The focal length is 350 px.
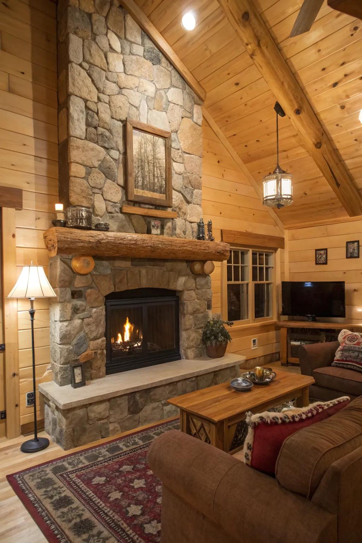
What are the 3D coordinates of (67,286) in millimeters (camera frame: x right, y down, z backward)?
(-1052, 139, -3275)

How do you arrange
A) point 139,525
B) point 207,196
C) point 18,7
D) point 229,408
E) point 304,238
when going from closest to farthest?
point 139,525 < point 229,408 < point 18,7 < point 207,196 < point 304,238

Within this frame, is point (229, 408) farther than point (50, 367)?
No

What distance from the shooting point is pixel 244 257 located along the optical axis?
18.2 feet

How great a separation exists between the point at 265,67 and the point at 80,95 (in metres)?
1.92

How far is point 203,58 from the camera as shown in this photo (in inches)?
163

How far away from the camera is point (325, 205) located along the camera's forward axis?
5.32 m

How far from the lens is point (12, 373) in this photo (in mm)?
3188

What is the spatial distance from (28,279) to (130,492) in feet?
5.90

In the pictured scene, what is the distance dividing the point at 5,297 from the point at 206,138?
132 inches

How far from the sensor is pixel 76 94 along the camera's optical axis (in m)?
3.34

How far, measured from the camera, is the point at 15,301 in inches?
126

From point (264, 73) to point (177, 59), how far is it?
1.12m

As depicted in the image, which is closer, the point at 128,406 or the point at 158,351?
the point at 128,406

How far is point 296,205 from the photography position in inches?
219

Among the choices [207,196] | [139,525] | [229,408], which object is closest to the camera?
[139,525]

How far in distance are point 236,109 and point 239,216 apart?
4.82 ft

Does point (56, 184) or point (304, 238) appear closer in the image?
point (56, 184)

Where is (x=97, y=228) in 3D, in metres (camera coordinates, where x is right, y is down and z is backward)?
(-0.80, -0.41, -3.38)

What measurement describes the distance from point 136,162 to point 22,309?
189 cm

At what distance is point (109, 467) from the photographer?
262 centimetres

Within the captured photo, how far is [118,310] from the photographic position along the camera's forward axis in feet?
12.5

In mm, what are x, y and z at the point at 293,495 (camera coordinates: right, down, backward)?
(391, 774, -1221)
